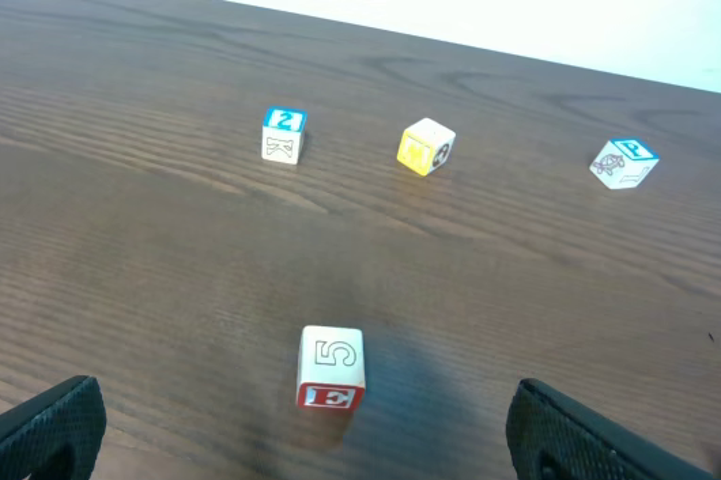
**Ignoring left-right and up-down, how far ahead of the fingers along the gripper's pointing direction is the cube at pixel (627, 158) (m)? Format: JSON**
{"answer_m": 0.275}

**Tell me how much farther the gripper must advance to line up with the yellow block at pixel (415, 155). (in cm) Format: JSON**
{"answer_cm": 27.6}

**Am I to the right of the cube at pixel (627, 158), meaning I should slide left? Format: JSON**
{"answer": false}

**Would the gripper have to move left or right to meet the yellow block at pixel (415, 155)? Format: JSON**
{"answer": "right"}

